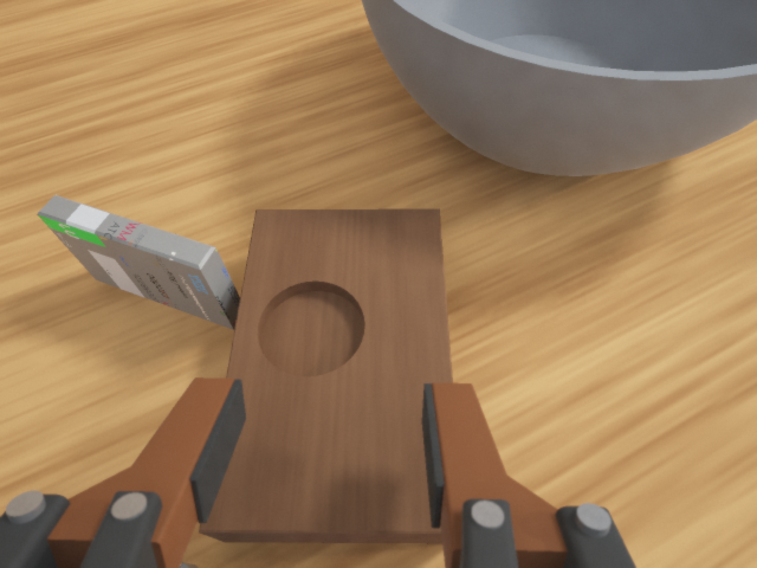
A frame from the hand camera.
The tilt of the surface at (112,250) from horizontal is 90 deg.
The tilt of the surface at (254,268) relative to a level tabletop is 0 deg.
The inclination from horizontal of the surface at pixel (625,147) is 70 deg.
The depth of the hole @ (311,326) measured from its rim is 6 millimetres.
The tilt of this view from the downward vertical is 32 deg.
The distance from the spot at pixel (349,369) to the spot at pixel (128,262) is 75 millimetres.
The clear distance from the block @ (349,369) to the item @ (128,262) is 4 millimetres.
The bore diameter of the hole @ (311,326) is 30 millimetres.
